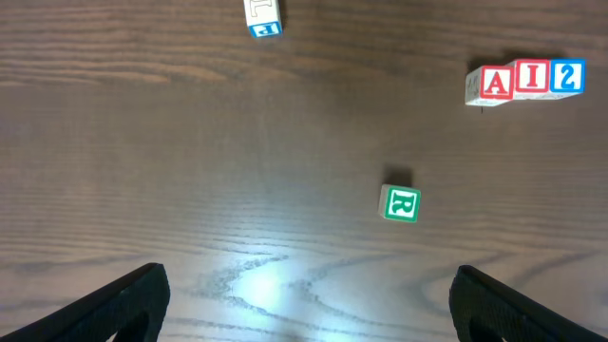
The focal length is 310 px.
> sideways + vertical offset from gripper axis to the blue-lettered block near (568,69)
It's 23.3 cm right and 3.4 cm up in the gripper's frame.
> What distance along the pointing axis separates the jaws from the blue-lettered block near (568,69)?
The blue-lettered block near (568,69) is 21.3 cm ahead.
